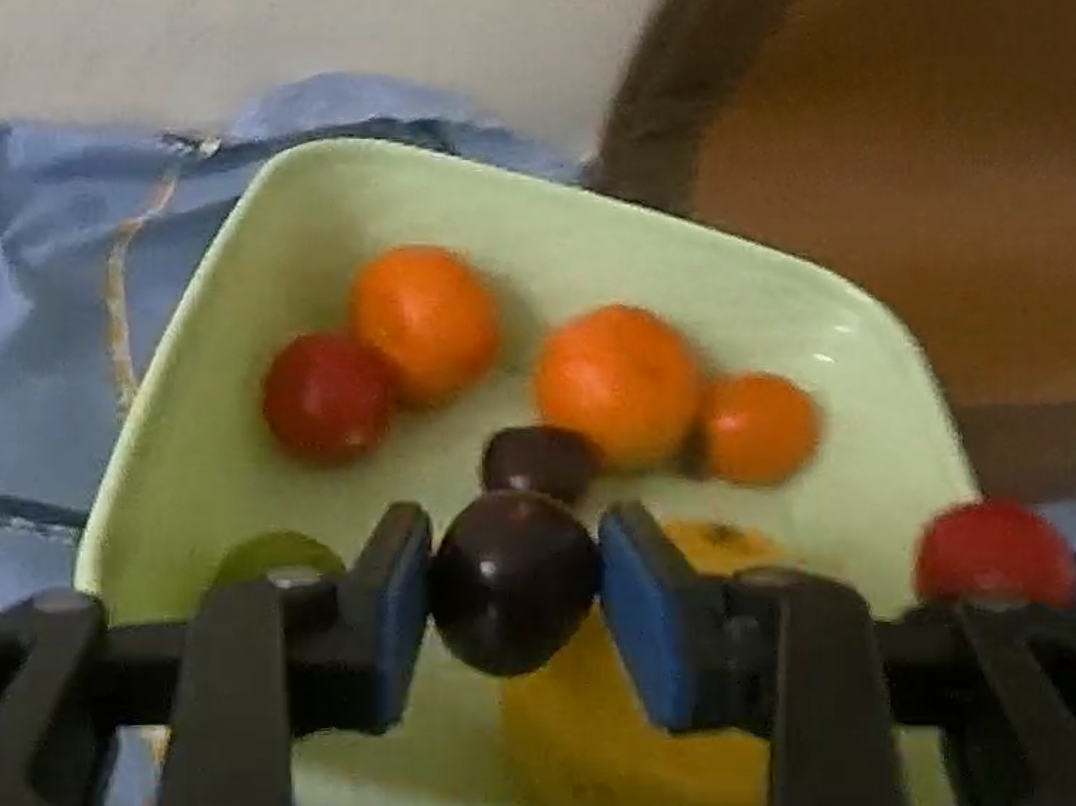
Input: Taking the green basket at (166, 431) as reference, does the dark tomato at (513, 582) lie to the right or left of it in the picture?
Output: right
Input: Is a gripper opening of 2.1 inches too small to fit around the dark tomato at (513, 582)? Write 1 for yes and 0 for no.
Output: 0
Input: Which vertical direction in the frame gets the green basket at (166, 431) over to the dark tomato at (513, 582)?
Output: down
